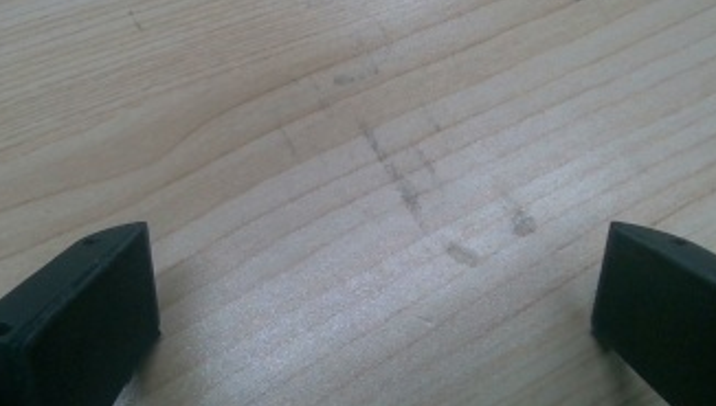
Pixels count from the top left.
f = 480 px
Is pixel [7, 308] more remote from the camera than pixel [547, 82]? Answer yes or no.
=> No
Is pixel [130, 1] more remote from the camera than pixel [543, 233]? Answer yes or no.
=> Yes
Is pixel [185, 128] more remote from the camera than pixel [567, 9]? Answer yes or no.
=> No
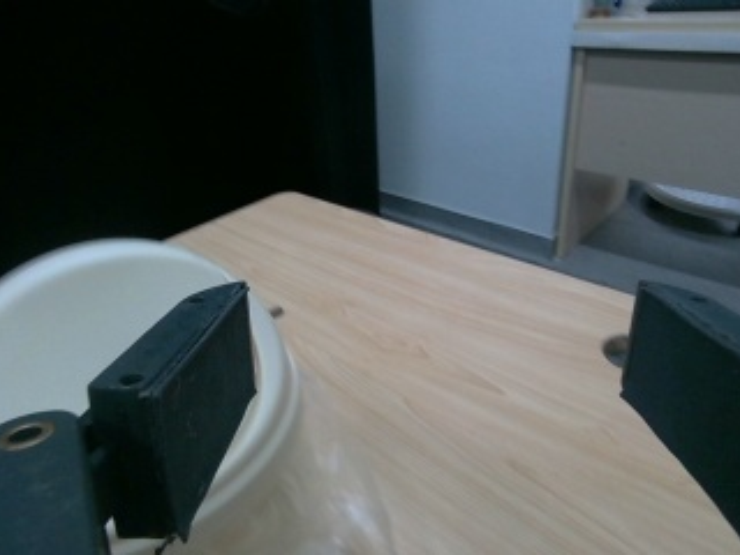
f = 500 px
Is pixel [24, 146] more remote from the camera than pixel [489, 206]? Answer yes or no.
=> No
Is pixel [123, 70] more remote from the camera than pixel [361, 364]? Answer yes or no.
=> Yes
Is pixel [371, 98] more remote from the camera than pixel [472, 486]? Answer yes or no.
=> Yes
